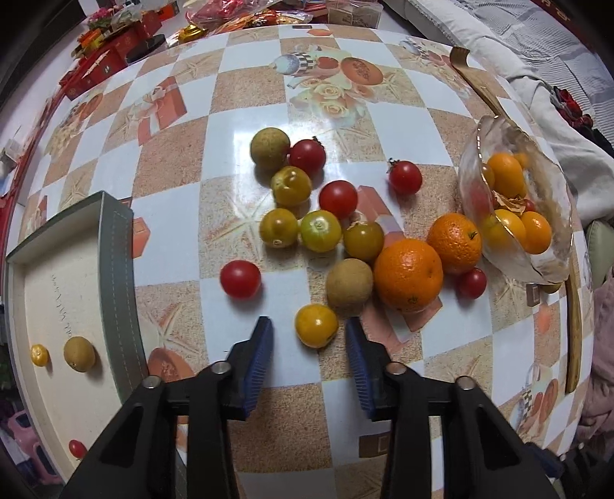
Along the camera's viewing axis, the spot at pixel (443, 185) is 0.151 m out.
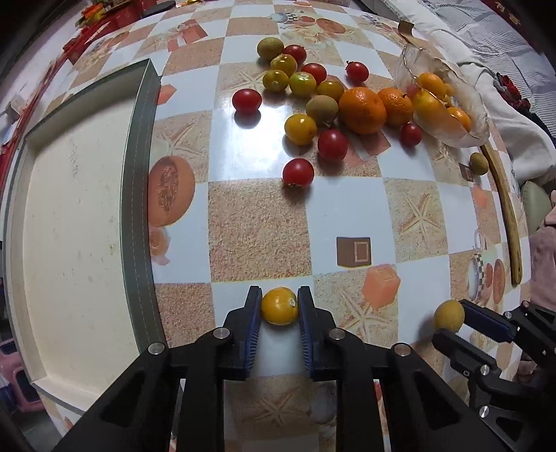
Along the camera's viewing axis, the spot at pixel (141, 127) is 0.118 m out.
